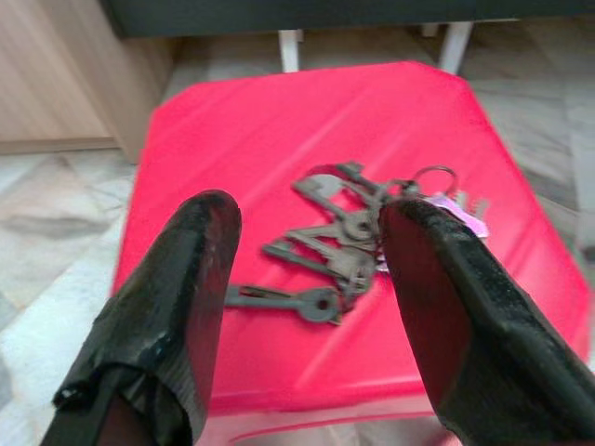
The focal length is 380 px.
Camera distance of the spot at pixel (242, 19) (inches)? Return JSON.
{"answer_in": 31.6}
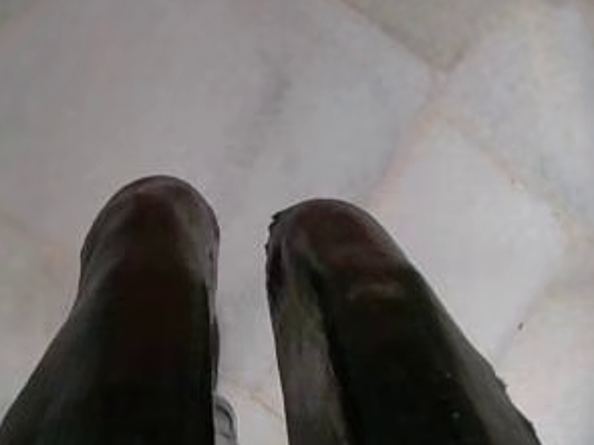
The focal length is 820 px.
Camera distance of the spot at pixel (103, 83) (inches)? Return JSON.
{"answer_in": 25.6}
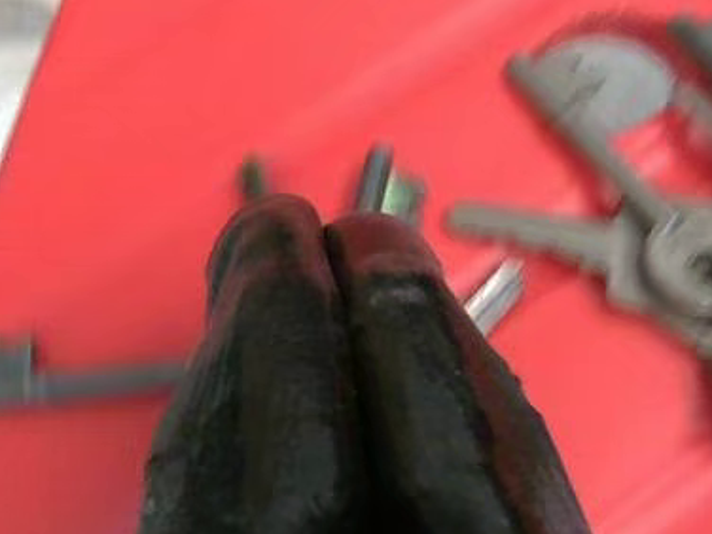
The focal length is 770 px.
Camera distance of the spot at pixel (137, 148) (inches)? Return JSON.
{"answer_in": 6.3}
